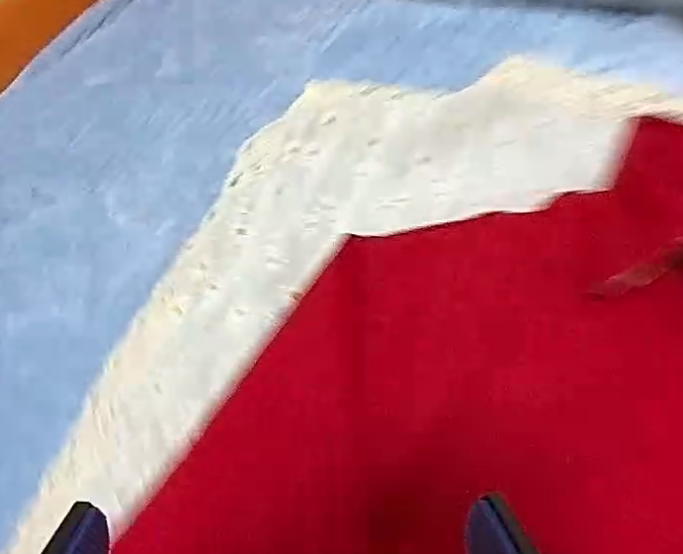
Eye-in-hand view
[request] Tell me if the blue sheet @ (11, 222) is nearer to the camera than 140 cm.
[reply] yep
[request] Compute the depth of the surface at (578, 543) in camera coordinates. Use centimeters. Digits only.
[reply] 20.8
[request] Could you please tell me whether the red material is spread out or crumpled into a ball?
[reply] It is spread out.
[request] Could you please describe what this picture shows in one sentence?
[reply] A blurry view from above shows a red fabric-like sheet overlapping a white speckled one, both lying on a light blue surface, with two dark gripper tips at the bottom edge.
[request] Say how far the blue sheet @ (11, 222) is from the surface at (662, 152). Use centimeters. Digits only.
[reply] 57.5
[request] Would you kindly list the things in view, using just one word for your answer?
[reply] Fabrics
